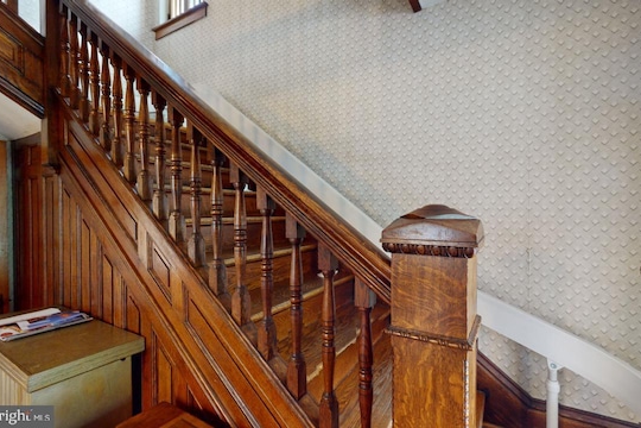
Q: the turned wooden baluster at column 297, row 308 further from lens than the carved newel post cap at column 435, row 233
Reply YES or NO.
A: YES
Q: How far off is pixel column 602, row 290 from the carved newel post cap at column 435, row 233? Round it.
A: 4 feet or so.
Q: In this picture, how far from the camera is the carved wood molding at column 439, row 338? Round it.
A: 3 feet from the camera.
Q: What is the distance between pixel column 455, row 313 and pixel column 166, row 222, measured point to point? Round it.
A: It's about 4 feet.
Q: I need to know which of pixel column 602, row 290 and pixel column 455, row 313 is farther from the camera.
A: Pixel column 602, row 290.
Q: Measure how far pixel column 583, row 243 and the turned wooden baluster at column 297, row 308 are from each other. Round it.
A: Somewhere around 4 feet.
